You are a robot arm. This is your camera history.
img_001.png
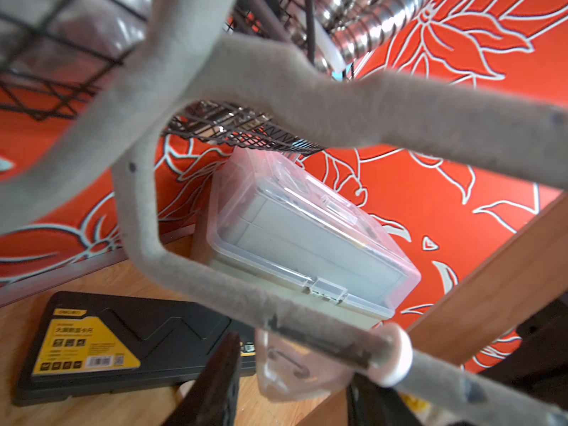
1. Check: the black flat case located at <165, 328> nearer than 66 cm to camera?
yes
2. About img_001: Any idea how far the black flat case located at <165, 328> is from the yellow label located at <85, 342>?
7.4 cm
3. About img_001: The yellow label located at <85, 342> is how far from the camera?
23.5 cm
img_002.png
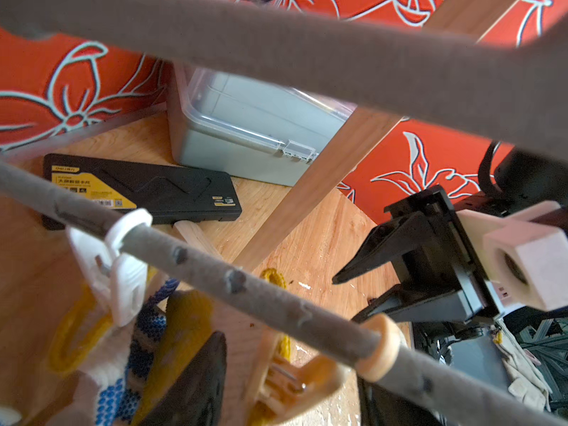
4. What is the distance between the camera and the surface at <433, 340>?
57.3 cm
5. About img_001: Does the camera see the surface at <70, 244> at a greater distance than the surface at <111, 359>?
yes
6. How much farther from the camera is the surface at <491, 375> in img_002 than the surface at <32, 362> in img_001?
46.3 cm
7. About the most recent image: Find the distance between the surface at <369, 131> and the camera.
17.0 cm
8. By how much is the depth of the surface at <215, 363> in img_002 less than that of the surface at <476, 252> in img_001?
50.1 cm
